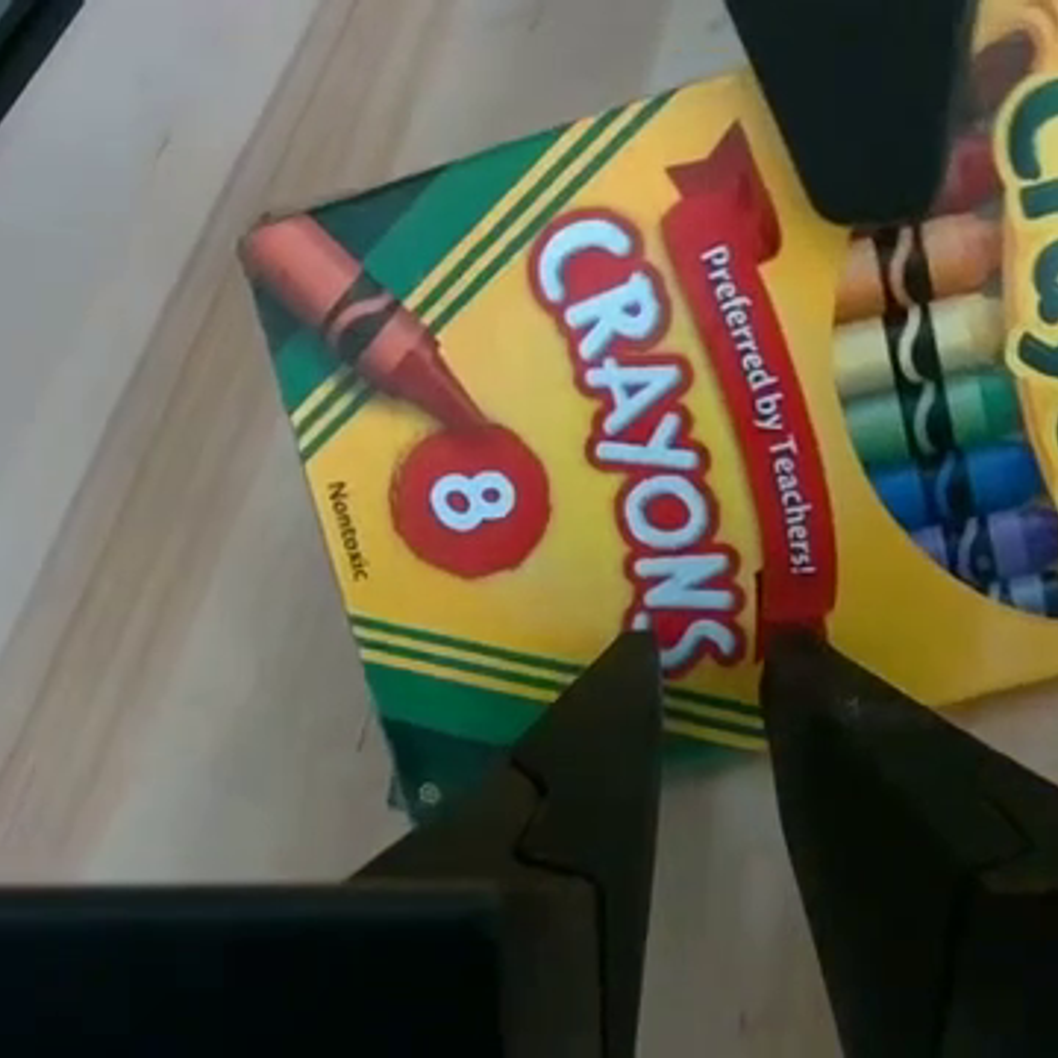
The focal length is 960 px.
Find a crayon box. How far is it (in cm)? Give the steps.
Position in the image: (695, 415)
Endpoints: (702, 85), (843, 649)
Size in the image = √((843 − 702)² + (649 − 85)²) = 581 px
True size ≈ 6.0 cm
Depth = focal length × true size / size in the image = 960 × 6.0 / 581 = 9.9 cm
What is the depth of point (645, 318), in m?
0.10
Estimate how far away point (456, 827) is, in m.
0.07
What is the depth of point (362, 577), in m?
0.10
